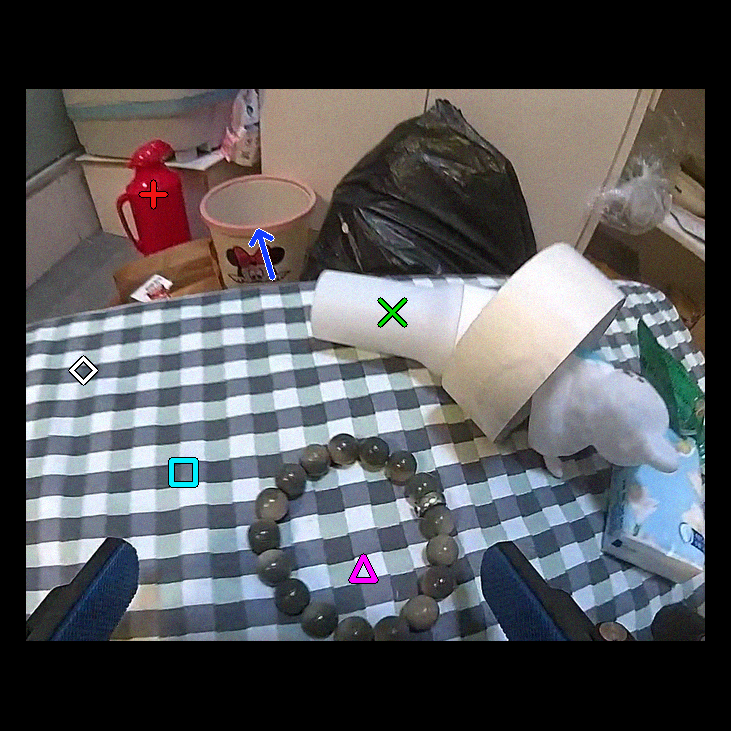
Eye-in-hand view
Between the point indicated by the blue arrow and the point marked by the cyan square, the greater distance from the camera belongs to the point indicated by the blue arrow.
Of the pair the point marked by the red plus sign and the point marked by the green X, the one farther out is the point marked by the red plus sign.
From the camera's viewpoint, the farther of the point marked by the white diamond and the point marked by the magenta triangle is the point marked by the white diamond.
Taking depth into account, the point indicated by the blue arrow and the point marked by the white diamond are 64.1 centimeters apart.
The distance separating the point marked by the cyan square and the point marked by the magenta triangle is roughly 7.6 centimeters.
